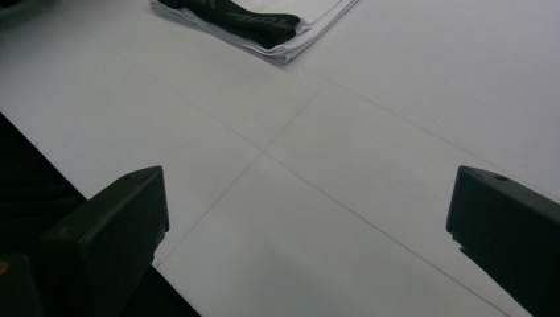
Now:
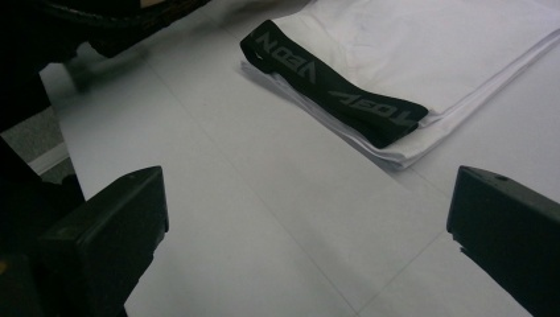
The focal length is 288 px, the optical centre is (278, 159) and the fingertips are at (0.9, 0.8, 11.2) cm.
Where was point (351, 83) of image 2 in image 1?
[244, 9]
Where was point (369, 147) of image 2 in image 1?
[260, 49]
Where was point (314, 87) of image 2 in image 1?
[215, 12]
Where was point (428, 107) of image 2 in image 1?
[299, 17]
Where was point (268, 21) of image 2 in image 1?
out of view
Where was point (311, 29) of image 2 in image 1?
out of view
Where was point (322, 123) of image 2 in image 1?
[224, 40]
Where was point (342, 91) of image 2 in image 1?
[237, 13]
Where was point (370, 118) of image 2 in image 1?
[258, 25]
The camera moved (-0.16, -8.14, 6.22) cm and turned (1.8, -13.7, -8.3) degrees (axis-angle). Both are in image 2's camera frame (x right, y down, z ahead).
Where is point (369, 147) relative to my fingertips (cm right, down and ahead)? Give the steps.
Match in image 1: (260, 49)
Lens distortion: small
Corrected for the turn = (260, 49) rotated by (-1.8, 13.7, 8.3) degrees = (345, 61)
Shift in y = 61 - 147 = -86 px
Pixels from centre = 61 - 159 = -98 px
Depth = (focal length * move down - pixels from centre * move ahead) / shift = (288 * (-8.14) - (-98) * 6.22) / (-86) = (-2344.32 - (-609.56)) / (-86) = -1734.76 / (-86) = 20.2 cm
Right of the camera = (x - centre x) * depth / focal length = (369 - 278) * 20.2 / 288 = 6.4 cm
Down from the camera = (y - centre y) * depth / focal length = (147 - 159) * 20.2 / 288 = -0.8 cm
Offset = (right, down, depth) - fingertips = (6.4, -0.8, 20.2) - (0.9, 0.8, 11.2) = (5.5, -1.6, 9.0) cm
Between the fingers? no
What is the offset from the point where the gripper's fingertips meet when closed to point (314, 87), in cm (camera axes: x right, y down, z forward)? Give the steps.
Match in image 1: (215, 12)
Lens distortion: small
Corrected for the turn = (215, 12) rotated by (-1.8, 13.7, 8.3) degrees = (305, 23)
Shift in y = 23 - 87 = -64 px
Pixels from centre = 23 - 159 = -136 px
Depth = (focal length * move down - pixels from centre * move ahead) / shift = (288 * (-8.14) - (-136) * 6.22) / (-64) = (-2344.32 - (-845.92)) / (-64) = -1498.4 / (-64) = 23.4 cm
Right of the camera = (x - centre x) * depth / focal length = (314 - 278) * 23.4 / 288 = 2.9 cm
Down from the camera = (y - centre y) * depth / focal length = (87 - 159) * 23.4 / 288 = -5.8 cm
Offset = (right, down, depth) - fingertips = (2.9, -5.8, 23.4) - (0.9, 0.8, 11.2) = (2.0, -6.6, 12.2) cm
Between the fingers? no
